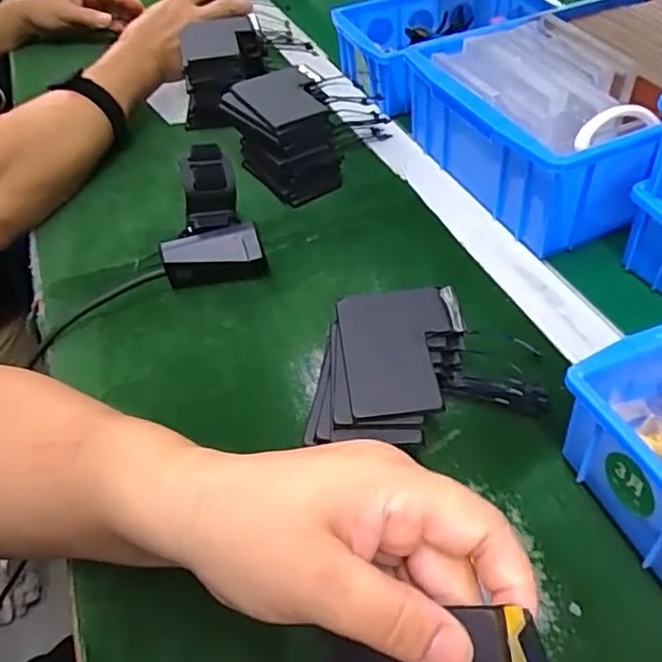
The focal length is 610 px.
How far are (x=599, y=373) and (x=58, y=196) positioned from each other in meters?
0.446

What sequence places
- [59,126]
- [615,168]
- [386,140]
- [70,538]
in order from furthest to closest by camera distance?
1. [386,140]
2. [59,126]
3. [615,168]
4. [70,538]

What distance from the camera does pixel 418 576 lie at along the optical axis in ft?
0.654

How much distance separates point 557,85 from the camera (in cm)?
43.3

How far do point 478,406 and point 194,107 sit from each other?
1.326 ft

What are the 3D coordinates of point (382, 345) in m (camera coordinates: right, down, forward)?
(0.029, 0.008, 0.346)

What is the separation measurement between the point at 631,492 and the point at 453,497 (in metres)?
0.124

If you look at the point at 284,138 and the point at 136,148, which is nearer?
the point at 284,138

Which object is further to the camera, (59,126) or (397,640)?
(59,126)

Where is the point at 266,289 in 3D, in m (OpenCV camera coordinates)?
(-0.045, -0.029, 0.429)

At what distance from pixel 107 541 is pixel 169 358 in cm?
17.1

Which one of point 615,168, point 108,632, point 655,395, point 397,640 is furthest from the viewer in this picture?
point 615,168

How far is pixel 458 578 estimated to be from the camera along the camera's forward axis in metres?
0.196

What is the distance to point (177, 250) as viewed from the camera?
16.37 inches

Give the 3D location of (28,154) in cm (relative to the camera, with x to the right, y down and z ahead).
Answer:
(-24.1, -14.1, 48.7)

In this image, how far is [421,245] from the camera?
17.49 inches

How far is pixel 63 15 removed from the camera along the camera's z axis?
75.5 cm

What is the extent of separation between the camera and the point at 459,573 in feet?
0.643

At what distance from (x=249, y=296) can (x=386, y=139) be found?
0.227 m

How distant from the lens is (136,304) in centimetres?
42.2

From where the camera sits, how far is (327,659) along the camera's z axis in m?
0.261

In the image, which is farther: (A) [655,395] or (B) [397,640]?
(A) [655,395]

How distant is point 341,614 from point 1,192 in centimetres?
43.2
